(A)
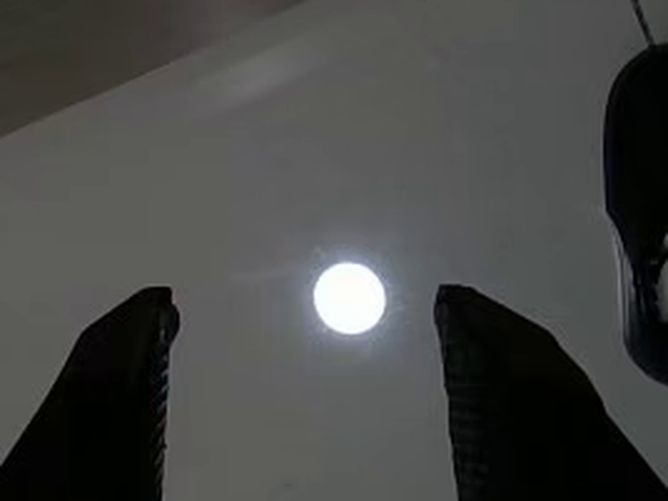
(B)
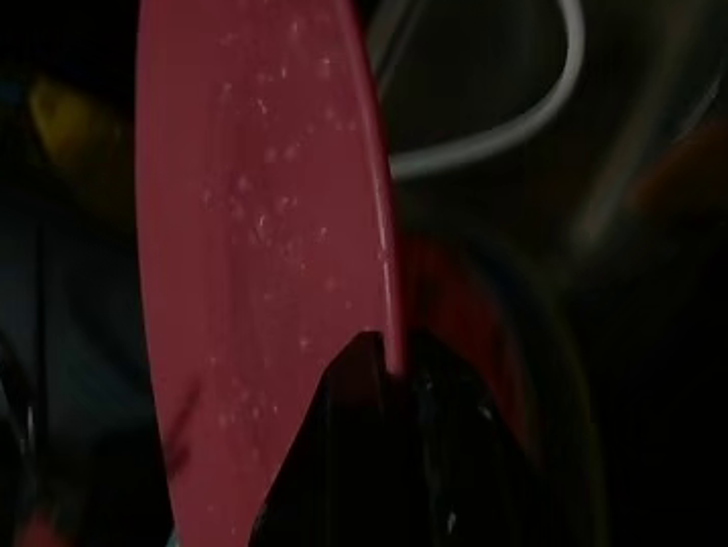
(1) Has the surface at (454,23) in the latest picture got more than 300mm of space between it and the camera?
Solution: yes
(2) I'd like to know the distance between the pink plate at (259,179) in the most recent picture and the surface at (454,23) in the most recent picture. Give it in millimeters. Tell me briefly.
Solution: Around 393mm.
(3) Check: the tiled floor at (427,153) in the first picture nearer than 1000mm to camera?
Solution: yes
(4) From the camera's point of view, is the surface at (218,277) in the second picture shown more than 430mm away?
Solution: no
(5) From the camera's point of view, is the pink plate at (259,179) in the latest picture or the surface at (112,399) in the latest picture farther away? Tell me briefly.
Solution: The surface at (112,399) in the latest picture, by depth.
